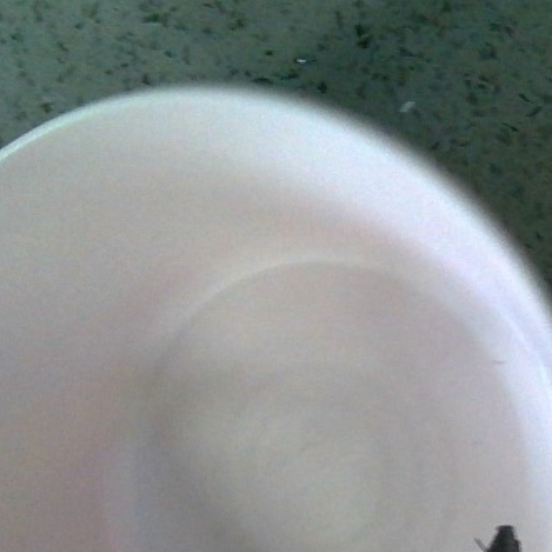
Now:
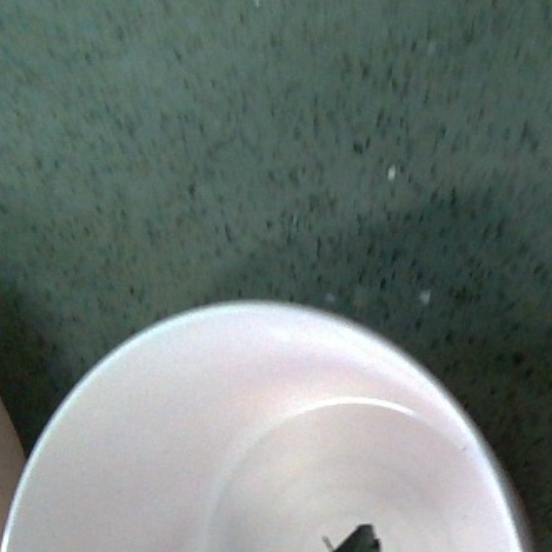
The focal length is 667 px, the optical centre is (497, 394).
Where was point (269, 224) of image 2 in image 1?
out of view
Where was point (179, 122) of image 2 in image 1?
out of view
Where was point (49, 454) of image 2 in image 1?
out of view
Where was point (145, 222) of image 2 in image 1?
out of view
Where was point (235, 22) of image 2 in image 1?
out of view
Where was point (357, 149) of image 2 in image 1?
out of view
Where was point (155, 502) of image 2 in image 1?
out of view
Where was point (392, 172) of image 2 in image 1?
out of view
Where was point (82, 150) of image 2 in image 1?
out of view
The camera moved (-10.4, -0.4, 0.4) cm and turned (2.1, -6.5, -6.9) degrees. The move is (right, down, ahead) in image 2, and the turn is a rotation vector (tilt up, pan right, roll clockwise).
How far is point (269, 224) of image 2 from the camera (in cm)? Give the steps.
Match in image 1: out of view, so can't triangulate
Depth ≈ 17.7 cm
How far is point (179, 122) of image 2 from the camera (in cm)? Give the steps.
Match in image 1: out of view, so can't triangulate
Depth ≈ 19.0 cm
